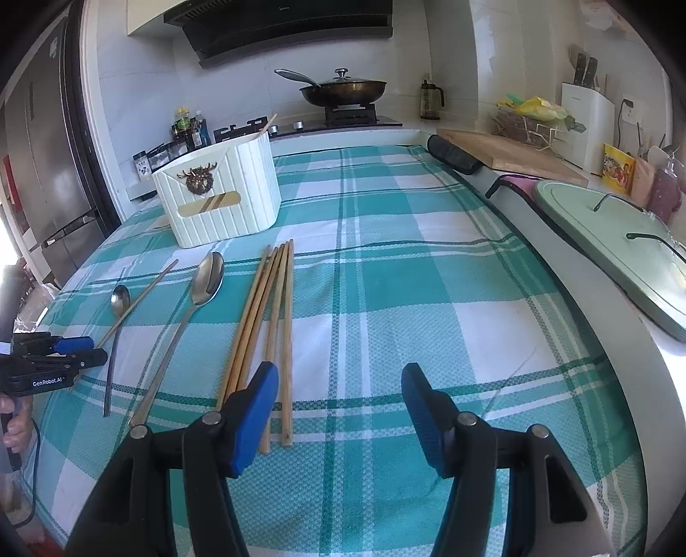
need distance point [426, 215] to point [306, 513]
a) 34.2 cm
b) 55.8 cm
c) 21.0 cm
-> a) 34.2 cm
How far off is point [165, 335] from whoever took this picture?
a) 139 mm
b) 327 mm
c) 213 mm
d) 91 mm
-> c) 213 mm
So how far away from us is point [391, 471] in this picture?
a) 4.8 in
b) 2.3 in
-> a) 4.8 in
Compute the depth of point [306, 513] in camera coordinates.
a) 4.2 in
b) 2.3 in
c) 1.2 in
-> a) 4.2 in
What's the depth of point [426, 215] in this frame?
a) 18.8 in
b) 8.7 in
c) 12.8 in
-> c) 12.8 in
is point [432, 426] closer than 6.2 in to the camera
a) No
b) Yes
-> b) Yes
